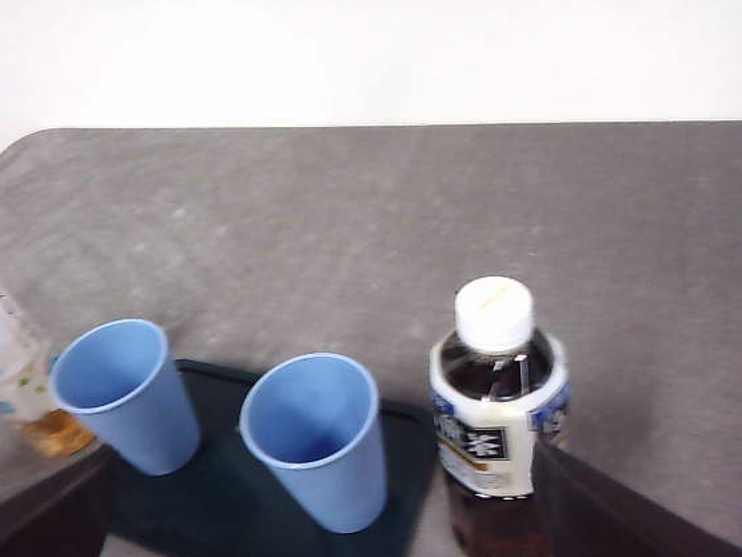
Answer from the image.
<question>Please work out how wide the blue cup at x=115, y=380 is. Use inches. Round it.</question>
<answer>3 in</answer>
<question>In this image, which is closer: the tray or the bottle at x=499, y=388?</question>
<answer>the bottle</answer>
<question>Calculate the distance from the bottle at x=499, y=388 to the blue cup at x=115, y=380. Use inches. Round it.</question>
<answer>12 in</answer>
